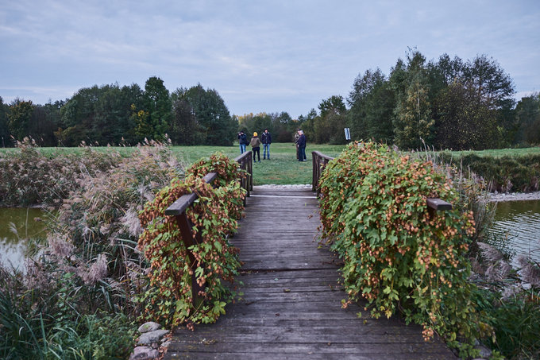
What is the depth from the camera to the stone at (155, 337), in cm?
297.5
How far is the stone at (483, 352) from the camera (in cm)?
268.8
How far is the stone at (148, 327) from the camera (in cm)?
319.9
